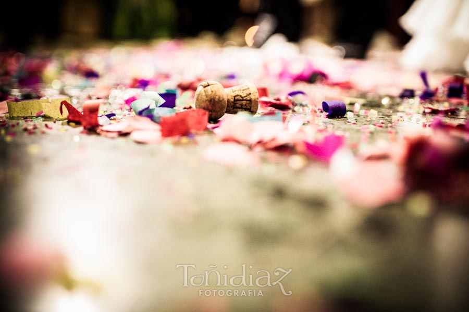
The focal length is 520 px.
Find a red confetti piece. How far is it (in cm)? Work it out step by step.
Position in the image: (184, 122)
Edge pixels: (161, 128), (208, 116)
Span in the image = √((208 − 161)² + (128 − 116)²) = 49 px
Actual span ≈ 3.2 cm
Depth = focal length × actual span ÷ span in the image = 520 × 3.2 ÷ 49 = 34.0 cm
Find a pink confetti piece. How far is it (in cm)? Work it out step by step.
Position in the image: (324, 147)
Edge pixels: (308, 154), (343, 140)
Span in the image = √((343 − 308)² + (154 − 140)²) = 38 px
Actual span ≈ 2.3 cm
Depth = focal length × actual span ÷ span in the image = 520 × 2.3 ÷ 38 = 31.5 cm
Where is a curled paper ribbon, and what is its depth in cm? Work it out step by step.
Position in the image: (86, 113)
Edge pixels: (59, 109), (97, 114)
Span in the image = √((97 − 59)² + (114 − 109)²) = 38 px
Actual span ≈ 2.7 cm
Depth = focal length × actual span ÷ span in the image = 520 × 2.7 ÷ 38 = 36.9 cm
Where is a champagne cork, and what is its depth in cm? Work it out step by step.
Position in the image: (226, 99)
Edge pixels: (195, 98), (258, 99)
Span in the image = √((258 − 195)² + (99 − 98)²) = 63 px
Actual span ≈ 4.5 cm
Depth = focal length × actual span ÷ span in the image = 520 × 4.5 ÷ 63 = 37.1 cm
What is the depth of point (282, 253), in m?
0.228
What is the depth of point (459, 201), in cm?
25.7
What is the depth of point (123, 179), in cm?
27.8
